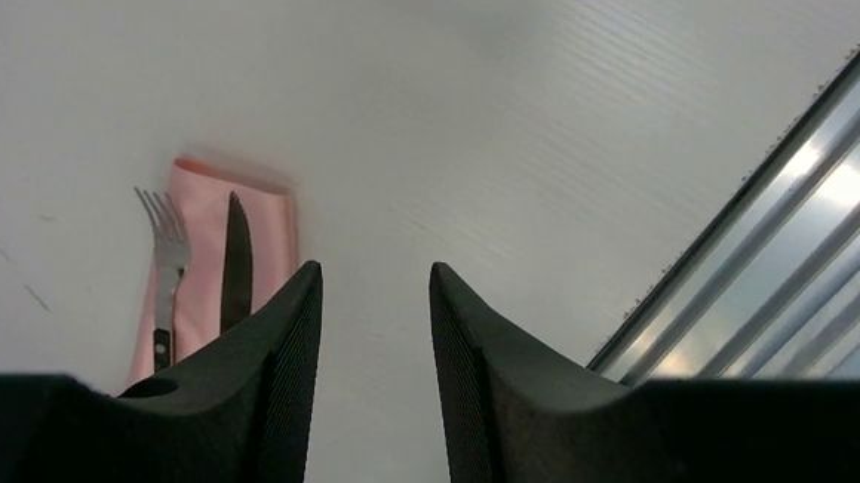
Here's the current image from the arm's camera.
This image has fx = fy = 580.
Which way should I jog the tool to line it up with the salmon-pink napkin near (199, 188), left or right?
Left.
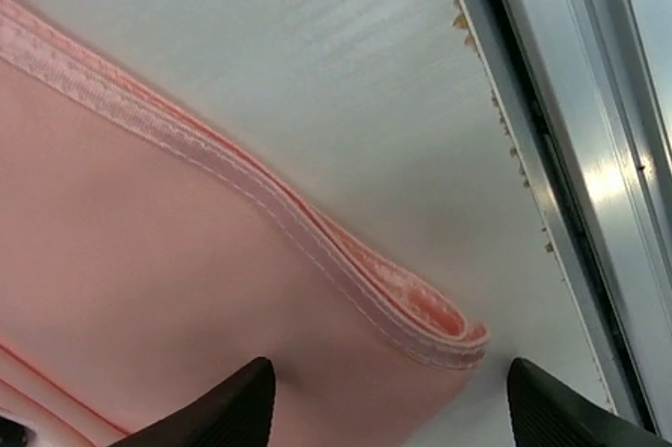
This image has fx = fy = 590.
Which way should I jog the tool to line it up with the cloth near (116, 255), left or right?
Left.
